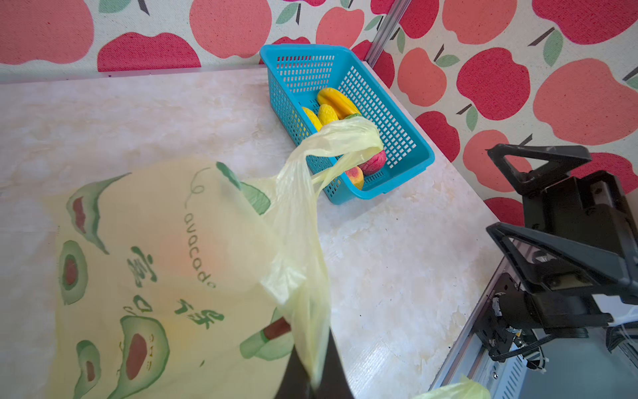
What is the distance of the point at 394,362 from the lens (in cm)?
34.9

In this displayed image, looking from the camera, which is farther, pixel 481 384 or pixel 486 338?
pixel 486 338

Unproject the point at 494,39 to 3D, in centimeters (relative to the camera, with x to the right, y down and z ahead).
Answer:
(46.2, -37.5, 57.2)

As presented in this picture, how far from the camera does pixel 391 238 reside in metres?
0.462

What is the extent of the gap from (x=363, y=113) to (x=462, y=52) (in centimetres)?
35.5

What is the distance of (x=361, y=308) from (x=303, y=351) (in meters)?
0.335

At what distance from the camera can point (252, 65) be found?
58.8 centimetres

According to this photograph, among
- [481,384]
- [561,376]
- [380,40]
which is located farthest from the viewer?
[380,40]

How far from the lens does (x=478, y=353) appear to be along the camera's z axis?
41.2 cm

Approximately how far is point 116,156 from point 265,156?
23.0 cm

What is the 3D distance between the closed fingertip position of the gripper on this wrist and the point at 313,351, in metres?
0.025

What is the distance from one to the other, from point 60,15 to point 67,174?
238 millimetres

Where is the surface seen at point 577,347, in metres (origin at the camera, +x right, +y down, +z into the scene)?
(0.598, 0.324, 0.508)

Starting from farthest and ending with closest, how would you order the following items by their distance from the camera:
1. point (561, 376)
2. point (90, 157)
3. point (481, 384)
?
point (561, 376) > point (481, 384) > point (90, 157)

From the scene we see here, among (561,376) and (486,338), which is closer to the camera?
(486,338)

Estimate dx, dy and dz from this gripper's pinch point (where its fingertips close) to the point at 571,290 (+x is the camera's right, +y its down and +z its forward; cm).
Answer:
(19.7, 1.7, 7.6)

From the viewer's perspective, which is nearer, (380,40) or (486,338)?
(486,338)

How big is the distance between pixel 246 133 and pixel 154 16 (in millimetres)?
247

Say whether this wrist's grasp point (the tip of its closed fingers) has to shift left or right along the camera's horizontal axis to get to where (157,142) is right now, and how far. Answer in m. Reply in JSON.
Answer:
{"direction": "left", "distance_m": 0.264}

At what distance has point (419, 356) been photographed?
36.7 cm

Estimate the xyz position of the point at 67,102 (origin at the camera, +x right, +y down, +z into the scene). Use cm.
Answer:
(-39.1, -13.8, 35.3)

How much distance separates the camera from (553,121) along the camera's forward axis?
537 mm

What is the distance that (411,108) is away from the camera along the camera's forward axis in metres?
0.792

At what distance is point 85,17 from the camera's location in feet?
1.172

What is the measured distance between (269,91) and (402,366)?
535 millimetres

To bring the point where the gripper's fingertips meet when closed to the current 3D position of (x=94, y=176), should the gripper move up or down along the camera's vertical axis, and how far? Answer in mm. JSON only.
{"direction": "up", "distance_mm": 76}

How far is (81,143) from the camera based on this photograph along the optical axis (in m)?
0.332
